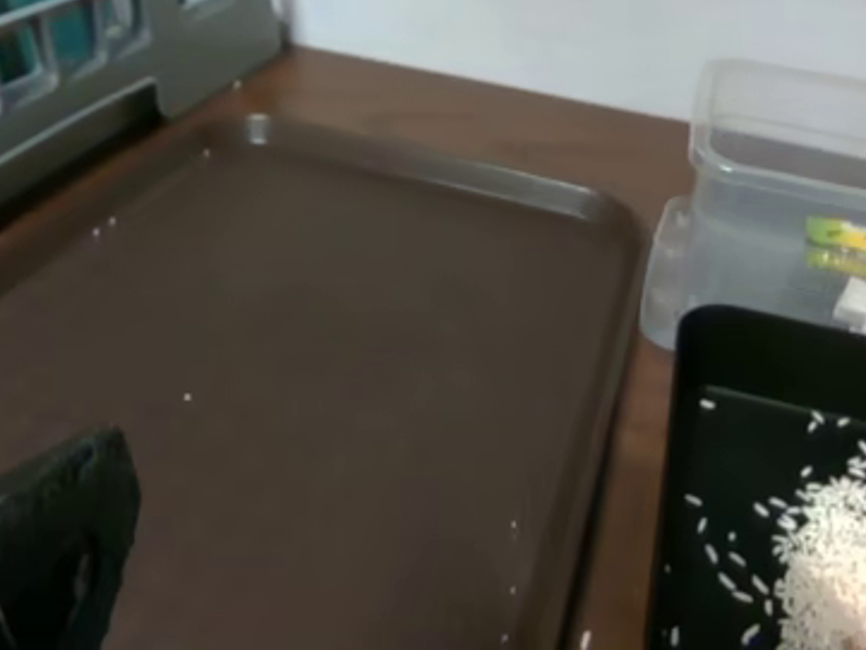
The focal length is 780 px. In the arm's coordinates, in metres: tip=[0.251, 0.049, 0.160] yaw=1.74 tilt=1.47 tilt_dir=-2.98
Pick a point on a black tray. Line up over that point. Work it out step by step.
Black tray: pixel (732, 485)
Spot straight below the gripper: below the picture
Gap right in the picture ≈ 0.099 m
Gap up in the picture ≈ 0.151 m
Picture right, in the arm's axes = (cos(yaw), sin(yaw)) = (cos(1.74), sin(1.74)) = (-0.168, 0.986)
Picture up, in the arm's axes = (-sin(yaw), cos(yaw)) = (-0.986, -0.168)
Move = gap right × picture right + gap up × picture up = 0.099 × (-0.168, 0.986) + 0.151 × (-0.986, -0.168) = (-0.166, 0.072) m
New position = tip + move = (0.251, 0.049) + (-0.166, 0.072) = (0.085, 0.121) m
Distance to move = √((-0.166)² + 0.072²) = 0.181 m
Lined up before moving (within 0.02 m)? 0.181 ≥ 0.02, so no
